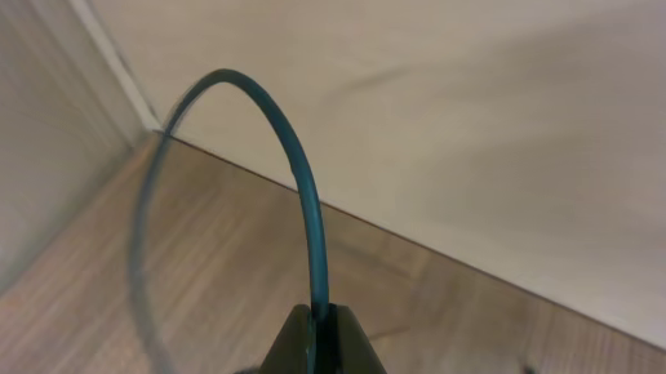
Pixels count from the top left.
(1) Roughly how far is the spot at (556, 218) from the spot at (94, 85) in the actual scene?
Solution: 47.6 centimeters.
(2) Who's farther from the camera here, the spot at (595, 154) or the spot at (230, 150)?
Solution: The spot at (230, 150).
(3) How far does the spot at (258, 136) lie from the point of view of this shot?
Solution: 43.3 centimeters.
(4) Does the spot at (398, 364) fall at a range of less than 20 centimeters from the camera? (Y/N)
Solution: N.
(5) What's the distance to the spot at (94, 85) from the camera position?
Solution: 45.8 centimeters.
(6) Please verify whether the lens is less than 25 centimeters from the spot at (556, 218). (Y/N)
Solution: N.
(7) what's the real distance the spot at (398, 364) to the spot at (205, 253)
Solution: 22.7 centimeters.
